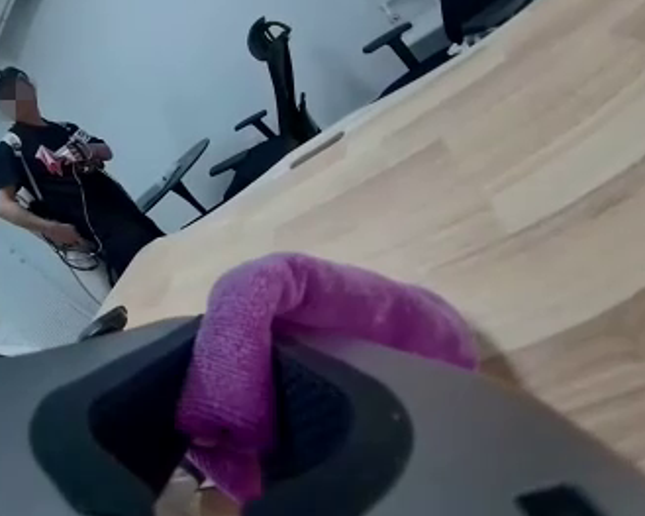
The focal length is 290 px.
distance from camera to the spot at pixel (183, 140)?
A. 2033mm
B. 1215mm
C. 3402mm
A
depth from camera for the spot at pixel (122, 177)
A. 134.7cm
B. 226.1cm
B
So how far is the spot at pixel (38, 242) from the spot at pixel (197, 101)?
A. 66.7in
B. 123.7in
A
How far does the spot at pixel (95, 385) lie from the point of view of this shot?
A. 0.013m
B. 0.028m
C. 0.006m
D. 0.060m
D
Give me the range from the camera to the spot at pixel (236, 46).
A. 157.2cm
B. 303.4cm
A
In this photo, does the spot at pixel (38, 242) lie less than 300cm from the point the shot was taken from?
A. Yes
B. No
A
